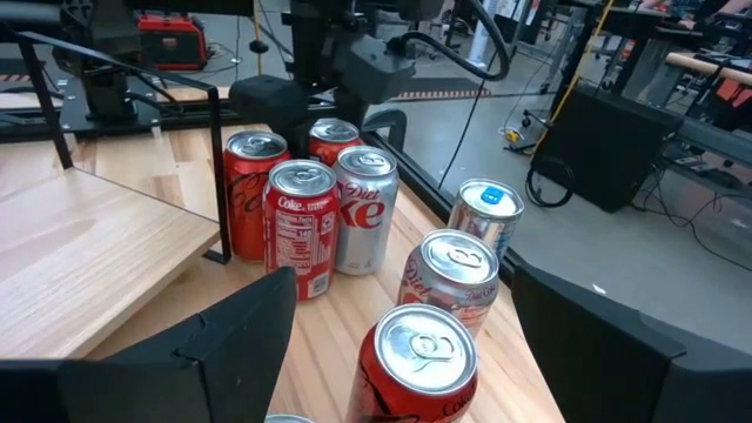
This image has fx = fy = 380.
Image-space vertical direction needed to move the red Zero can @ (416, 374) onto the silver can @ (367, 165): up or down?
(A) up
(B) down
A
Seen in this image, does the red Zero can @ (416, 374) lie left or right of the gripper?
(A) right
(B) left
A
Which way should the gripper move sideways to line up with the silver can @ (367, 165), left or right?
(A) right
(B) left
B
